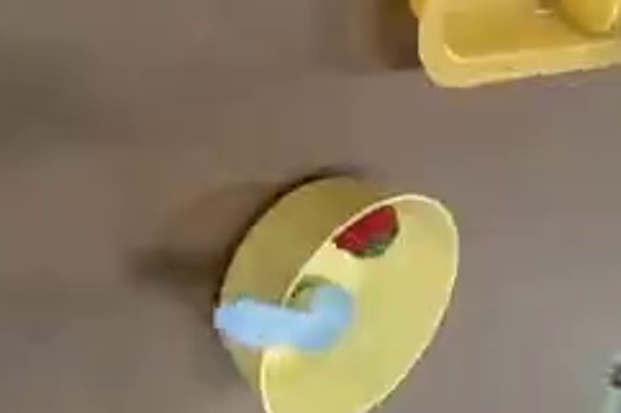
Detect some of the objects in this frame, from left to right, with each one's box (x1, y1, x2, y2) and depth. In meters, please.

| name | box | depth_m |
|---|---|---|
| light blue plastic object | [213, 282, 354, 351] | 0.429 |
| red strawberry | [334, 205, 400, 259] | 0.432 |

